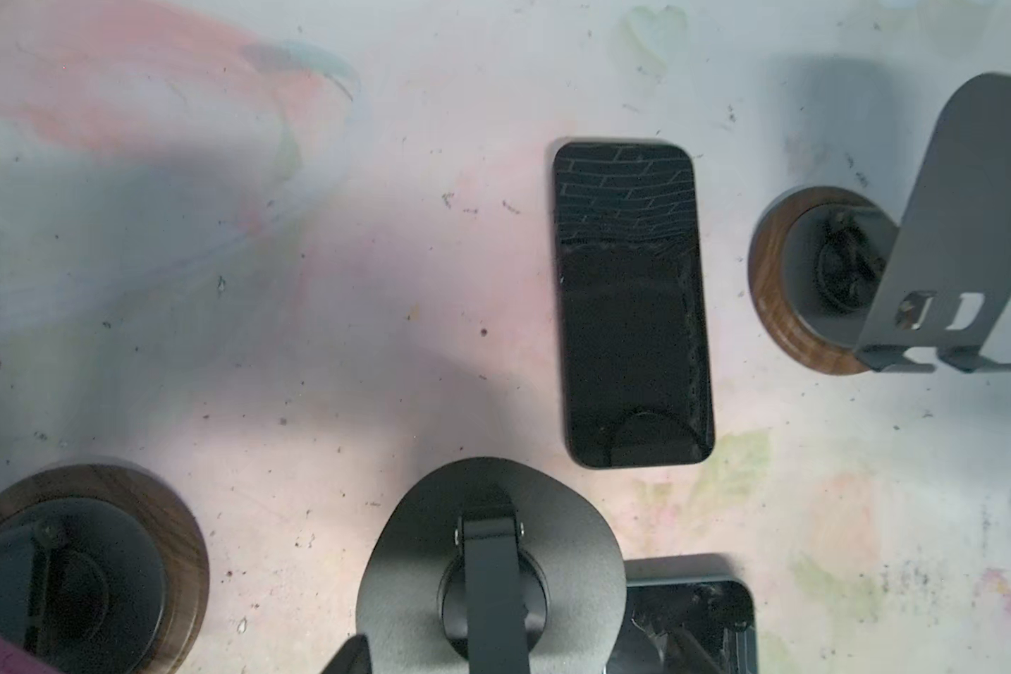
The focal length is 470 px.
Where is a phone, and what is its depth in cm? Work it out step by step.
Location: (627, 232)
Edges: (622, 141), (642, 466)
Size in the image = √((642 − 622)² + (466 − 141)²) = 326 px
Real size ≈ 14.8 cm
Depth = focal length × real size / size in the image = 470 × 14.8 / 326 = 21.3 cm
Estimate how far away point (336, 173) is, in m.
0.224
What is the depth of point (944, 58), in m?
0.282
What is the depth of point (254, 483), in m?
0.203
